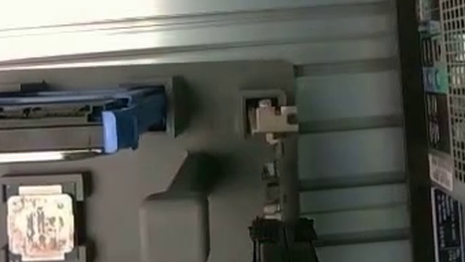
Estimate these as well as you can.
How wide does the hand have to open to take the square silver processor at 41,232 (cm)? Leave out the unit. 4.4
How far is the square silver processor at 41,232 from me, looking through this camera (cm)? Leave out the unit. 34.8
